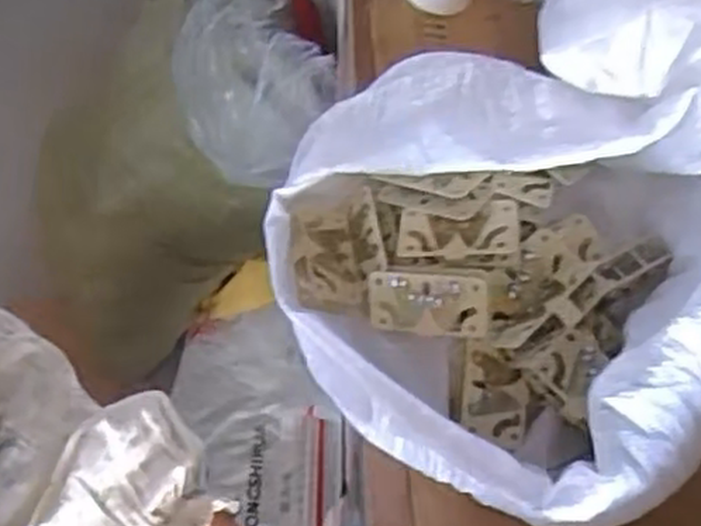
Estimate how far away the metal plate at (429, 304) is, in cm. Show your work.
Opposite edges: (367, 303), (490, 306)
Actual span ≈ 8.0 cm
Span in the image = √((490 − 367)² + (306 − 303)²) = 123 px
Focal length ≈ 910 px
Distance = focal length × actual span ÷ span in the image = 910 × 8.0 ÷ 123 = 59.2 cm
